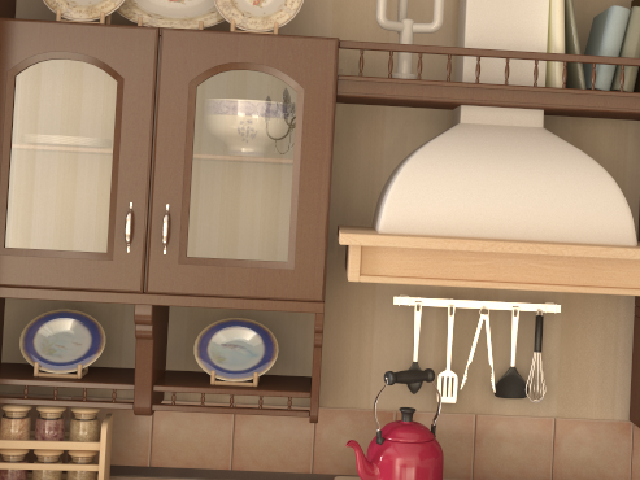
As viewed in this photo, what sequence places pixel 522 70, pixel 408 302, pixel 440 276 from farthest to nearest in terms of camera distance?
1. pixel 408 302
2. pixel 522 70
3. pixel 440 276

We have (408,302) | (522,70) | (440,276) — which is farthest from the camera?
(408,302)

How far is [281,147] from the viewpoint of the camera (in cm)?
262

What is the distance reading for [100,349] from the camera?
110 inches

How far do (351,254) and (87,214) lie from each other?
610 mm

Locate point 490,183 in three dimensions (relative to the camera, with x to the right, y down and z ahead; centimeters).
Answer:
(38, -13, 257)

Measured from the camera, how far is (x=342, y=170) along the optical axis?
291 cm

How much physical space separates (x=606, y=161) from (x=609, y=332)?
44 cm

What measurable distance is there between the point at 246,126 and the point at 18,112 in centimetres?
51

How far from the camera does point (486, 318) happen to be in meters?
2.89

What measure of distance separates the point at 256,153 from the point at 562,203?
700 mm

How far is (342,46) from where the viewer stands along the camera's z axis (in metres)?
2.64

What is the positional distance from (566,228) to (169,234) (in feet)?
2.92

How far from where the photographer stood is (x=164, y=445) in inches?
116

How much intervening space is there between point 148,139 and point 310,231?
419 millimetres

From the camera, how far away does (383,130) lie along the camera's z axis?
2.90 m

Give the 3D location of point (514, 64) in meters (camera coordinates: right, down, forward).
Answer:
(0.47, -0.42, 2.71)

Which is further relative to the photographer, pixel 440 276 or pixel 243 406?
pixel 243 406

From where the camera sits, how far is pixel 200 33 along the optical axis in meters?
2.59

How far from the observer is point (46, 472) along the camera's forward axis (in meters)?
2.74

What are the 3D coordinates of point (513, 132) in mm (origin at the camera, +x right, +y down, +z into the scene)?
(457, -253, 2692)

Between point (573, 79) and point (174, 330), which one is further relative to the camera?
point (174, 330)
